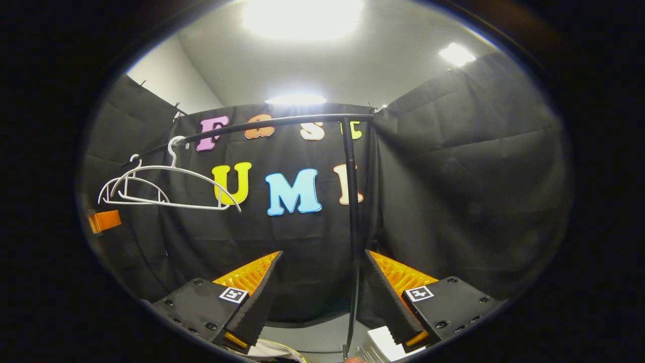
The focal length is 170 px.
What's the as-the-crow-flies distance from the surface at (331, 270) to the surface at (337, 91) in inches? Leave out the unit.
108.1
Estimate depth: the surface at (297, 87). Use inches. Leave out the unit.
84.0
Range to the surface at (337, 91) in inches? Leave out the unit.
88.8
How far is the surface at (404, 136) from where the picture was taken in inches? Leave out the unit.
32.3
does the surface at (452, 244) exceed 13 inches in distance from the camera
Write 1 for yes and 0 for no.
1
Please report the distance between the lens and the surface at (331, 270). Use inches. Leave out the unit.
36.1
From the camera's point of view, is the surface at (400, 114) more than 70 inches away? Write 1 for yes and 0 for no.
0
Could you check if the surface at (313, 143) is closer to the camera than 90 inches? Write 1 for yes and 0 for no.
1
